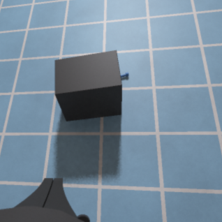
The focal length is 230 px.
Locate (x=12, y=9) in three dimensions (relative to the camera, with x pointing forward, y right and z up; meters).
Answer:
(0.378, -0.163, 0.166)

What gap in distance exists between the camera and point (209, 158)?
0.785 feet

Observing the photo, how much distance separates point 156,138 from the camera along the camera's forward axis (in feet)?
0.826

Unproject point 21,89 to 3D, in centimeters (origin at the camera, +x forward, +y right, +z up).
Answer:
(29.3, -11.7, 2.9)

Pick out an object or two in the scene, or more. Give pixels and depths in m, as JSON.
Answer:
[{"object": "block", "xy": [89, 86], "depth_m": 0.222}]

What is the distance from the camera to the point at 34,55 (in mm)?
322

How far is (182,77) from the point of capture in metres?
0.291

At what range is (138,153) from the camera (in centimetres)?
24.4

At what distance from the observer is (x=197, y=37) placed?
320 mm

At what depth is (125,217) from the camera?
8.33 inches

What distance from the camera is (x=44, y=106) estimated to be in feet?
0.912
